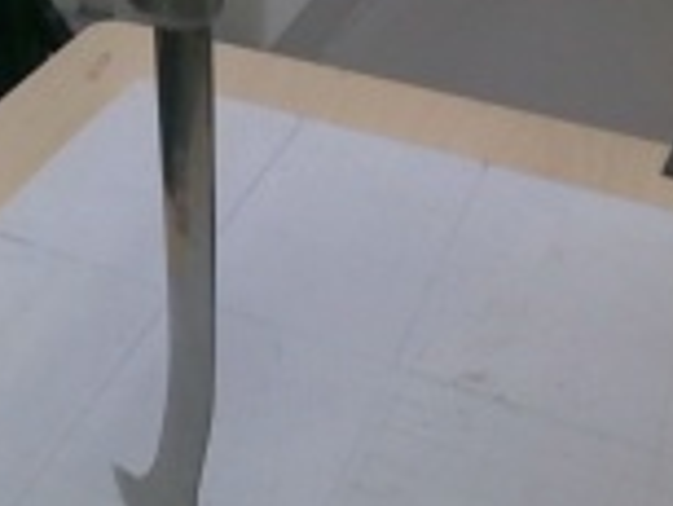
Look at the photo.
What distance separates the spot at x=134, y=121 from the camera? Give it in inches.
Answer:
around 25.4 in
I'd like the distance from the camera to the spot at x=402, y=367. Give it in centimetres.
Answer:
around 49.4 cm
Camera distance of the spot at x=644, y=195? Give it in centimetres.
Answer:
around 65.6 cm
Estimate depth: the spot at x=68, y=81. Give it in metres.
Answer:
around 0.711 m
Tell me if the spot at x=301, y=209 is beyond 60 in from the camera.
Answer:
no
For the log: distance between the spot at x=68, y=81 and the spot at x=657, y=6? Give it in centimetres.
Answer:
around 188.3 cm
